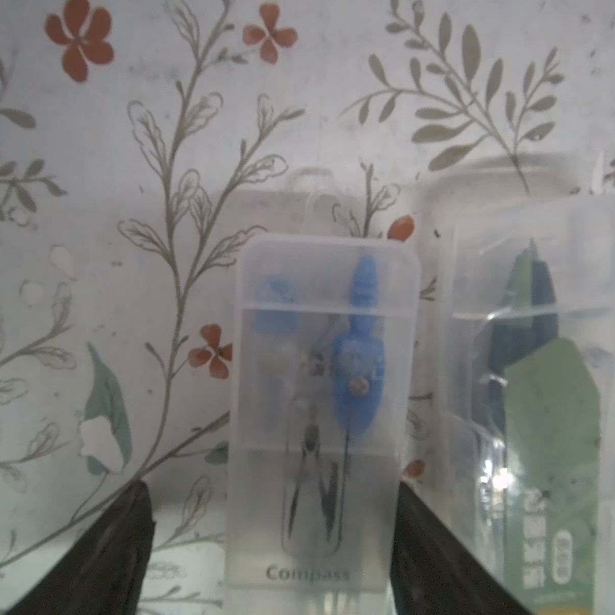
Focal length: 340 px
Q1. Left or right of the gripper: the green card at <556, 554>?
A1. right

Q2. In the eye-in-hand camera, how far vertically is the green card at <556, 554> from the gripper's approach line?
A2. down by 0.3 centimetres

